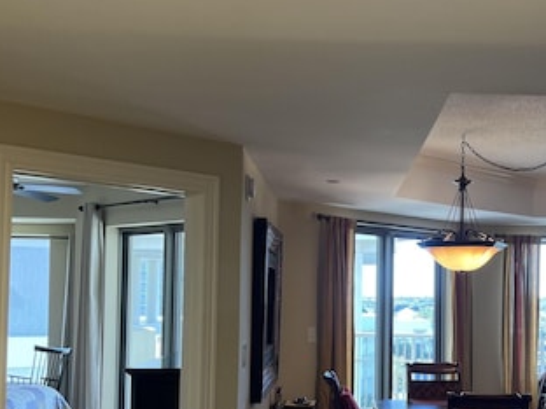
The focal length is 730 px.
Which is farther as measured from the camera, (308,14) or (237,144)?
(237,144)

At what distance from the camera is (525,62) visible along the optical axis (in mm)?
2265

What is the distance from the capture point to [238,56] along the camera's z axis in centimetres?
238

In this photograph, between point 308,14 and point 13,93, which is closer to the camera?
point 308,14

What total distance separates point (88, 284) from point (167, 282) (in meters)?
0.77

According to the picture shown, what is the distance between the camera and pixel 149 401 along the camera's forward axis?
155 inches

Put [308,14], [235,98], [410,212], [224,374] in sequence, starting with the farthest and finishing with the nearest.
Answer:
[410,212]
[224,374]
[235,98]
[308,14]

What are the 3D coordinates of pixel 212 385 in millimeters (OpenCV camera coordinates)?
(-288, 878, 3568)

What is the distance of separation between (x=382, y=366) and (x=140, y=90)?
448cm

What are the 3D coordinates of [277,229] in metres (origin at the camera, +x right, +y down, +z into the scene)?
(0.04, 0.18, 5.24)

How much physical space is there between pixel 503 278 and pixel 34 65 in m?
5.49

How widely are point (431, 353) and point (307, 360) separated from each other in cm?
148

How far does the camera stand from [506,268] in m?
7.00

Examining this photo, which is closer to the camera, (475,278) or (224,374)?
(224,374)

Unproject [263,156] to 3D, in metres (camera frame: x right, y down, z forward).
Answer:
(-0.04, -0.25, 4.04)

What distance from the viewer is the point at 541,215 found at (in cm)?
645

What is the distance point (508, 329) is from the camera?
6.89m

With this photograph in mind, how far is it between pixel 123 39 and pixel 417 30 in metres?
0.86

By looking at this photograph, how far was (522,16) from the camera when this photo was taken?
192 centimetres

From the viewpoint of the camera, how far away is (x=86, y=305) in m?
6.74

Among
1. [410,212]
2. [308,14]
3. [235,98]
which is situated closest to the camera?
[308,14]

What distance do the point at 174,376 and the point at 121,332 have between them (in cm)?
306

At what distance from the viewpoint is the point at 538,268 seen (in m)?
7.02
